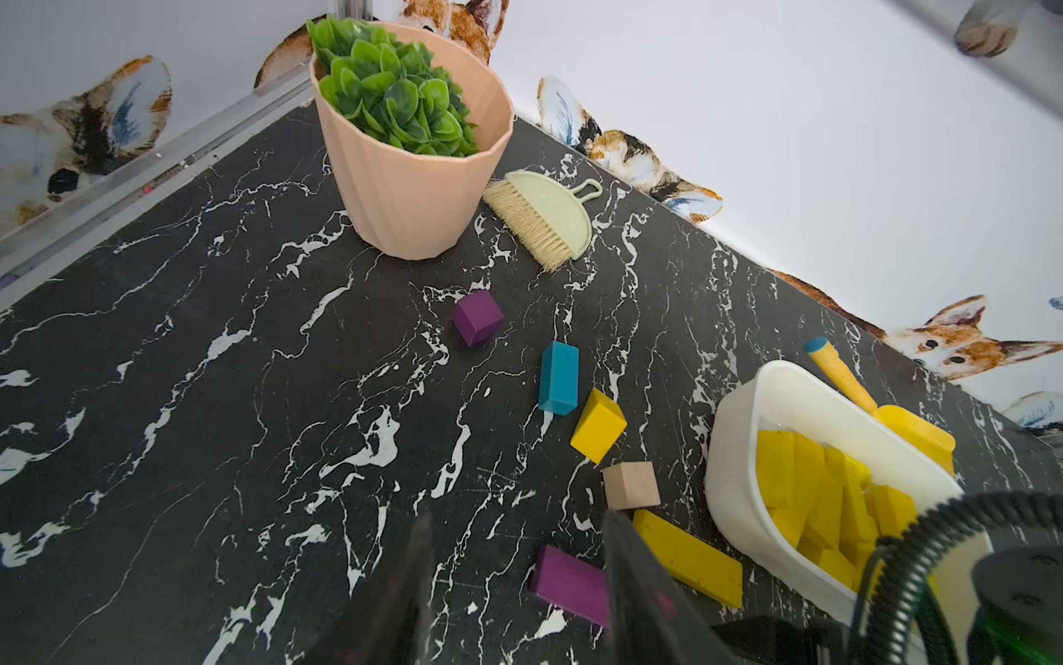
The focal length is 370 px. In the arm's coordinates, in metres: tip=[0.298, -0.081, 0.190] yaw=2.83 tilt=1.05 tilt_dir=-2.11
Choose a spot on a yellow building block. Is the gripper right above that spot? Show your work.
Yellow building block: pixel (603, 423)
Spot straight below the gripper: (420, 550)
Offset right in the picture ~ 0.130 m
Offset up in the picture ~ 0.083 m
Picture right, in the arm's axes = (cos(yaw), sin(yaw)) = (cos(2.83), sin(2.83)) = (-0.952, 0.307)
Picture up, in the arm's axes = (-sin(yaw), cos(yaw)) = (-0.307, -0.952)
Move = offset right * picture right + offset up * picture up = 0.130 * (-0.952, 0.307) + 0.083 * (-0.307, -0.952) = (-0.149, -0.039) m
Target = tip + move = (0.298, -0.081) + (-0.149, -0.039) = (0.149, -0.120) m
Distance to move = sqrt((-0.149)**2 + (-0.039)**2) = 0.154 m
Lined up (within 0.02 m)? 0.154 >= 0.02, so no
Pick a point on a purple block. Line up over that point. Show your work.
Purple block: pixel (570, 583)
Spot straight below the gripper: (420, 550)
Offset right in the picture ~ 0.097 m
Offset up in the picture ~ -0.018 m
Picture right, in the arm's axes = (cos(yaw), sin(yaw)) = (cos(2.83), sin(2.83)) = (-0.952, 0.307)
Picture up, in the arm's axes = (-sin(yaw), cos(yaw)) = (-0.307, -0.952)
Move = offset right * picture right + offset up * picture up = 0.097 * (-0.952, 0.307) + (-0.018) * (-0.307, -0.952) = (-0.087, 0.047) m
Target = tip + move = (0.298, -0.081) + (-0.087, 0.047) = (0.211, -0.034) m
Distance to move = sqrt((-0.087)**2 + 0.047**2) = 0.099 m
Lined up to begin with (within 0.02 m)? 0.099 >= 0.02, so no
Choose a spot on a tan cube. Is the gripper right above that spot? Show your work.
Tan cube: pixel (629, 476)
Spot straight below the gripper: (420, 550)
Offset right in the picture ~ 0.142 m
Offset up in the picture ~ 0.045 m
Picture right, in the arm's axes = (cos(yaw), sin(yaw)) = (cos(2.83), sin(2.83)) = (-0.952, 0.307)
Picture up, in the arm's axes = (-sin(yaw), cos(yaw)) = (-0.307, -0.952)
Move = offset right * picture right + offset up * picture up = 0.142 * (-0.952, 0.307) + 0.045 * (-0.307, -0.952) = (-0.149, 0.001) m
Target = tip + move = (0.298, -0.081) + (-0.149, 0.001) = (0.149, -0.080) m
Distance to move = sqrt((-0.149)**2 + 0.001**2) = 0.149 m
Lined up (within 0.02 m)? 0.149 >= 0.02, so no
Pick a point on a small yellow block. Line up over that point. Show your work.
Small yellow block: pixel (773, 441)
Spot straight below the gripper: (420, 550)
Offset right in the picture ~ 0.272 m
Offset up in the picture ~ 0.073 m
Picture right, in the arm's axes = (cos(yaw), sin(yaw)) = (cos(2.83), sin(2.83)) = (-0.952, 0.307)
Picture up, in the arm's axes = (-sin(yaw), cos(yaw)) = (-0.307, -0.952)
Move = offset right * picture right + offset up * picture up = 0.272 * (-0.952, 0.307) + 0.073 * (-0.307, -0.952) = (-0.281, 0.014) m
Target = tip + move = (0.298, -0.081) + (-0.281, 0.014) = (0.017, -0.067) m
Distance to move = sqrt((-0.281)**2 + 0.014**2) = 0.281 m
Lined up to begin with (within 0.02 m)? 0.281 >= 0.02, so no
